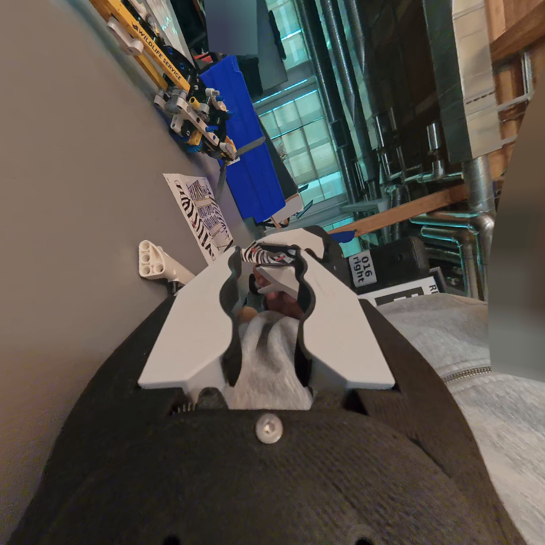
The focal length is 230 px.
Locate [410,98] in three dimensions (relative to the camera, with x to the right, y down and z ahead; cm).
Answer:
(203.4, -257.2, 338.2)

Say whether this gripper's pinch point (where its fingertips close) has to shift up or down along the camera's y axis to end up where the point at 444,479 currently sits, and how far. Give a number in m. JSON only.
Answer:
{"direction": "down", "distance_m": 0.054}

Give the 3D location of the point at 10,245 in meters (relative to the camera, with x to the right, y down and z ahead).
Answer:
(-0.092, -0.009, 0.080)

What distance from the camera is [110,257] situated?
0.396 feet

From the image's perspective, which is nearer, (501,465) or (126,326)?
(126,326)

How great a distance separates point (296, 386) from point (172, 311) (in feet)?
0.452

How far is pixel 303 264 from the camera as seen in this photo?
0.389ft

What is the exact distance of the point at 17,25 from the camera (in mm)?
113

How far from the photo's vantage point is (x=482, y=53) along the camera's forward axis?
75.98 inches

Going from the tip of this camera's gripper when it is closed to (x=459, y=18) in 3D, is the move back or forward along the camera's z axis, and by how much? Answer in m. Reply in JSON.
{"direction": "forward", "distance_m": 1.718}

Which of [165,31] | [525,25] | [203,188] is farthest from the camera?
[525,25]

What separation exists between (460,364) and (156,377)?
25.7 centimetres

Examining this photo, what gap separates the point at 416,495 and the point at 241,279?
0.999 ft

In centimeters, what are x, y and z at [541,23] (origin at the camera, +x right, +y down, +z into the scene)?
(205.2, -190.0, 174.2)

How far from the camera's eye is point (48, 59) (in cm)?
12.4

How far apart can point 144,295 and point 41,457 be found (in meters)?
0.079

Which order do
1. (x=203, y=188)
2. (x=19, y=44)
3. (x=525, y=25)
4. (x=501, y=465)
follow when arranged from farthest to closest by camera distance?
(x=525, y=25)
(x=203, y=188)
(x=501, y=465)
(x=19, y=44)

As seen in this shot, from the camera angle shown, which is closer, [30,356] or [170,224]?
[30,356]

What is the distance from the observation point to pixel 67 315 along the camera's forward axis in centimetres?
9.1

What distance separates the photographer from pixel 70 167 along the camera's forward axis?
11.5 centimetres

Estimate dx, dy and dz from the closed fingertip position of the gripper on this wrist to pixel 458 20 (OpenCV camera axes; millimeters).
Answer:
(1526, -2049, 1723)

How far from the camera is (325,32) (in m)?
4.442

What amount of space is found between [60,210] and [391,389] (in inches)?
5.75

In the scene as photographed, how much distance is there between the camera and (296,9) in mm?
4880

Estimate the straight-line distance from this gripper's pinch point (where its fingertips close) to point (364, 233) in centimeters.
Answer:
297.1

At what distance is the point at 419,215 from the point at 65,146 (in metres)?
3.631

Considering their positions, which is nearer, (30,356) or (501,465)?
(30,356)
